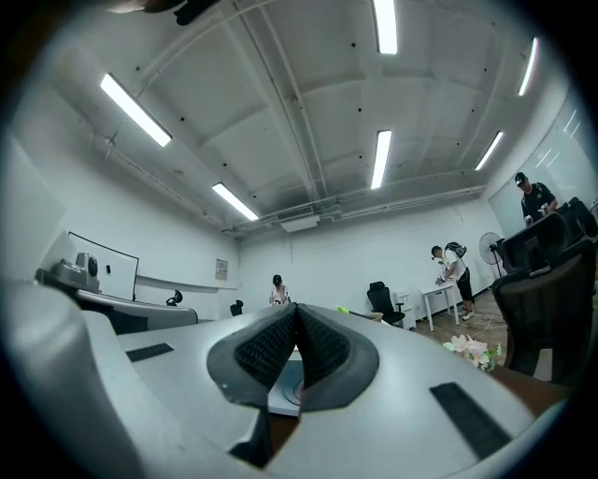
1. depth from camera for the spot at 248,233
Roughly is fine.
Its depth is about 466cm.
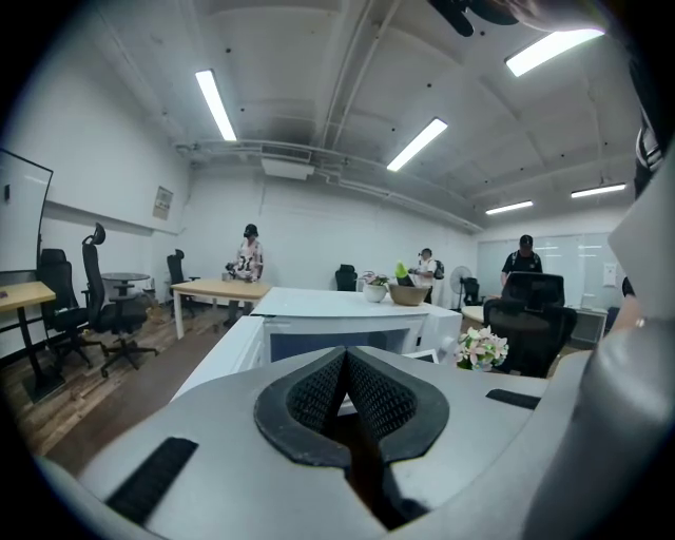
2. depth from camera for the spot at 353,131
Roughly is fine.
Its depth is about 244cm.
